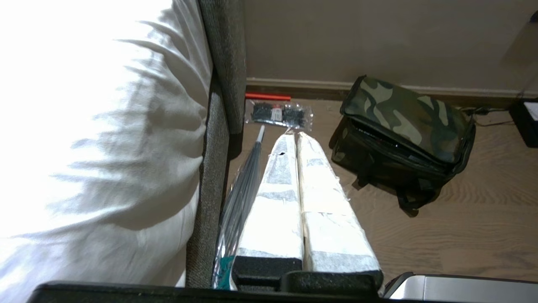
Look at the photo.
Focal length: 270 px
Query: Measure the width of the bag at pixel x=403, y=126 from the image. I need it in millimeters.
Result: 319 mm.
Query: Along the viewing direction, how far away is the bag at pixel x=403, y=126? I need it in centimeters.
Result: 69.6 cm.
